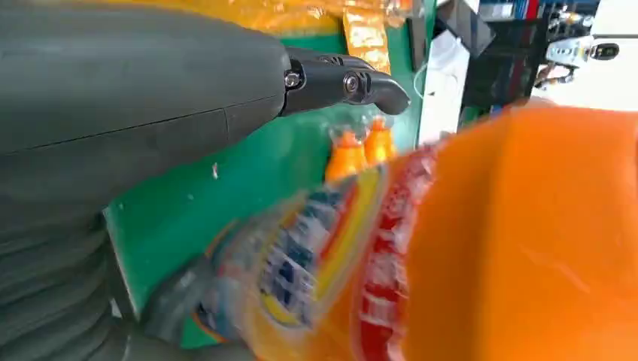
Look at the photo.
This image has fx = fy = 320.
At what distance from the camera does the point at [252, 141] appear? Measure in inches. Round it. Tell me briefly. The point at [252, 141] appears at a camera distance of 15 inches.
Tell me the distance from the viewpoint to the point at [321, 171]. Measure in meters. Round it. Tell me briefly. Looking through the camera, the point at [321, 171] is about 0.51 meters away.
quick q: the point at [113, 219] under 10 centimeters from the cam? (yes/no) no
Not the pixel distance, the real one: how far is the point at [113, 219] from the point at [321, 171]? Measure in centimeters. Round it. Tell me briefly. The 3D distance between the point at [113, 219] and the point at [321, 171] comes to 30 centimeters.
